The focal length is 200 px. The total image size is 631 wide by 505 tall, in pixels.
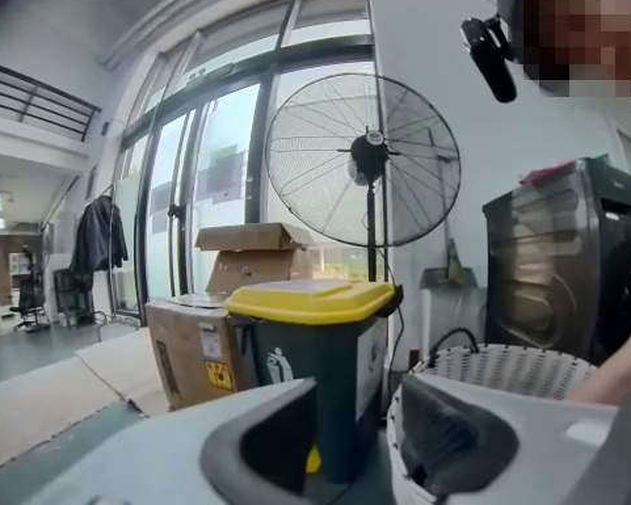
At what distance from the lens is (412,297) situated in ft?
2.919

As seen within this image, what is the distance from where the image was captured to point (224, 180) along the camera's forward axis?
1649mm

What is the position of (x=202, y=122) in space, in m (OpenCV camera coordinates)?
(-1.164, -1.321, 1.783)

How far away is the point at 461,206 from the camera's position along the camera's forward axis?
857 millimetres

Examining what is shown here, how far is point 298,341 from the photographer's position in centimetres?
34.5

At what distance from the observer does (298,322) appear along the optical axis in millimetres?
321

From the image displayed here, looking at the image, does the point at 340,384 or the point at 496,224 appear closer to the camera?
the point at 340,384

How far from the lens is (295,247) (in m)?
0.953

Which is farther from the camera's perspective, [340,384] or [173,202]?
[173,202]

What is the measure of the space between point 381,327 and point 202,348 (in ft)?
1.739

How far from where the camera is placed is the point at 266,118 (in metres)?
1.534

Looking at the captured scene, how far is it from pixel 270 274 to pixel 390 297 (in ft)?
1.917

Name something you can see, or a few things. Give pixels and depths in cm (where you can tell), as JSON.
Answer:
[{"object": "dark washing machine", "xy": [581, 262]}, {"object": "basket", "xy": [501, 374], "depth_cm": 26.4}, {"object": "large pedestal fan", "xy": [364, 159], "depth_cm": 71.8}]

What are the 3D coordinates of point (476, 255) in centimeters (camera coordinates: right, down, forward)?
(81.9, -1.1, 81.4)

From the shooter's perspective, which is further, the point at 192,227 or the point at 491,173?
the point at 192,227

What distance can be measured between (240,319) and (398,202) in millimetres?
885

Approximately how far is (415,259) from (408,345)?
459 mm

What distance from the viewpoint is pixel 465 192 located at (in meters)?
0.855
